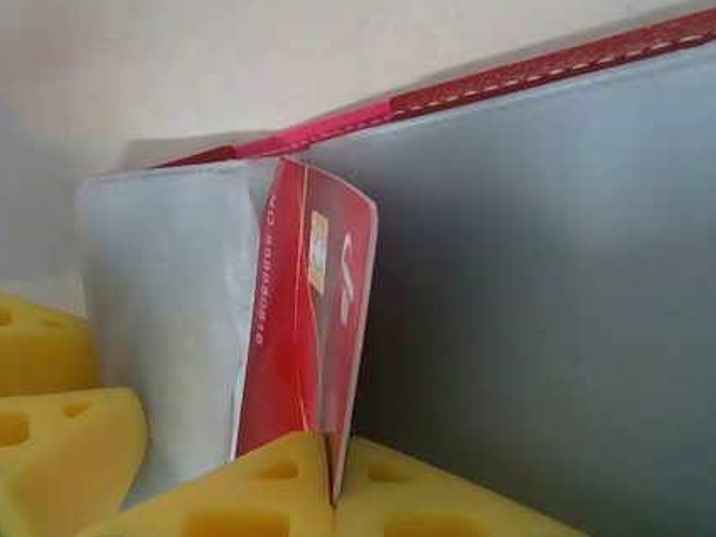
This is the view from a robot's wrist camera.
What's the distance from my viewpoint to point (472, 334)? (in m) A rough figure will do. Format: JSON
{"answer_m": 0.09}
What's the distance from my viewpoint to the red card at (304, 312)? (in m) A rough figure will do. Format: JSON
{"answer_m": 0.10}
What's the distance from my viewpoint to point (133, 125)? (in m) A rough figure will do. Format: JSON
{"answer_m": 0.15}
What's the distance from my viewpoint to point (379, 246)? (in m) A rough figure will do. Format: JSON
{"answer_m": 0.10}
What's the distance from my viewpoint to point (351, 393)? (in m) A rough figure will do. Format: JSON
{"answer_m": 0.08}
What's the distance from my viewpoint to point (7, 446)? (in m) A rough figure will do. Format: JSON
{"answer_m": 0.12}
